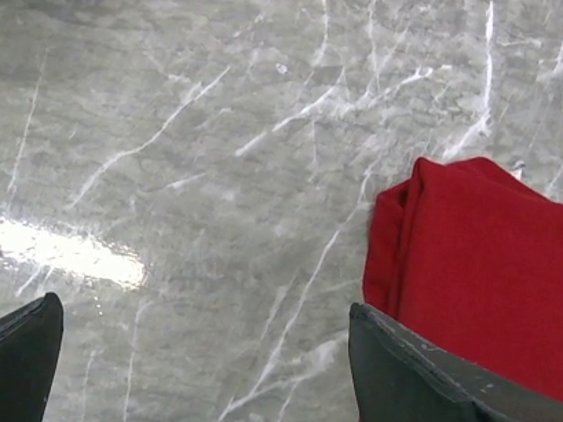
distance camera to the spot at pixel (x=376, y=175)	14 inches
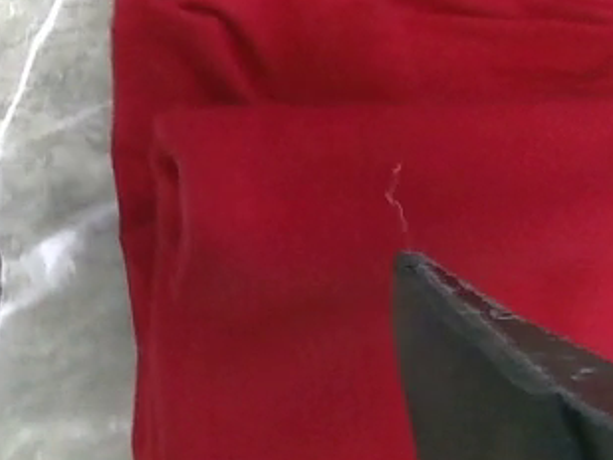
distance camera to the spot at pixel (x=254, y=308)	9 inches
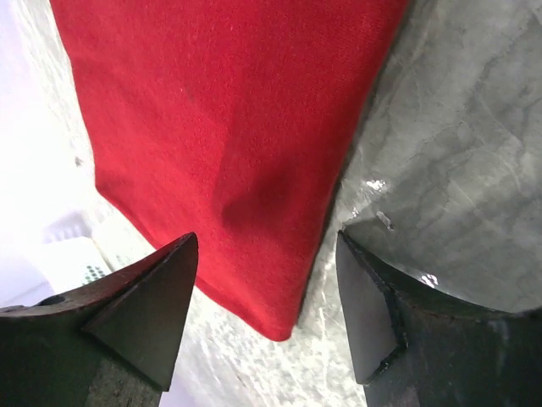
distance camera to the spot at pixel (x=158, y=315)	4 inches
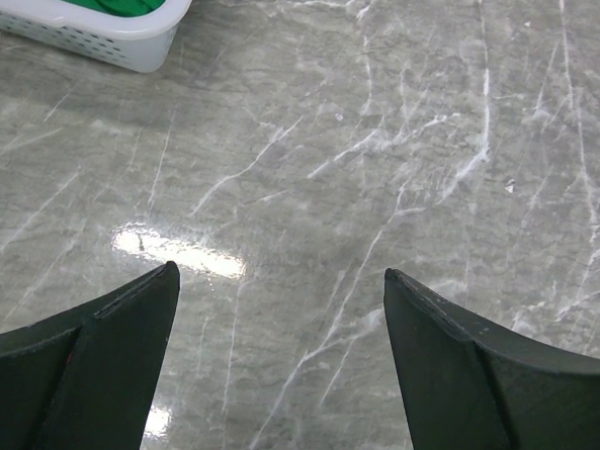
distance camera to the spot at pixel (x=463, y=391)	3 inches
